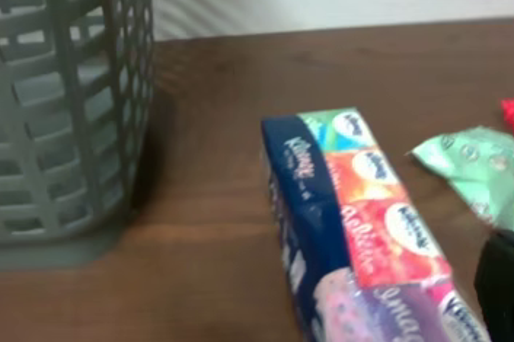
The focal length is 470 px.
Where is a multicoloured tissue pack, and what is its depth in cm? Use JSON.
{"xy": [383, 312], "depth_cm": 20.3}
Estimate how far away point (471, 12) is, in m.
0.617
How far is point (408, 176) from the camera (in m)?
0.365
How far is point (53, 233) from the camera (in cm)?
28.0
